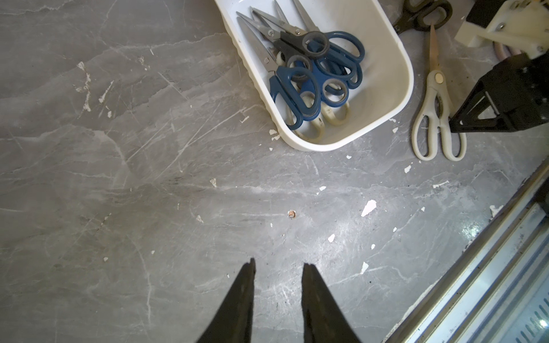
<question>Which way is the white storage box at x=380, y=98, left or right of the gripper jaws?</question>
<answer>right</answer>
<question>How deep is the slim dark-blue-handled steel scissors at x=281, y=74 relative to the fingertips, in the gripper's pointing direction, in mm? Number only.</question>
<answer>188</answer>
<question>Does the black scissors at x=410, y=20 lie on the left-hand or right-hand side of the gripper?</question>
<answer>right</answer>
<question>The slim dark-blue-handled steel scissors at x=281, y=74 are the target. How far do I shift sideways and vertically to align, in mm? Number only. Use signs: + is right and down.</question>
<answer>(+7, -77)</answer>
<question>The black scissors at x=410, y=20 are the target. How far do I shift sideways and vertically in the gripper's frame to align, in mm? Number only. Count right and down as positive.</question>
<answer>(+205, -142)</answer>
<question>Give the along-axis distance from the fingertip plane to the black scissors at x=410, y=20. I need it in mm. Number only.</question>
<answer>289</answer>
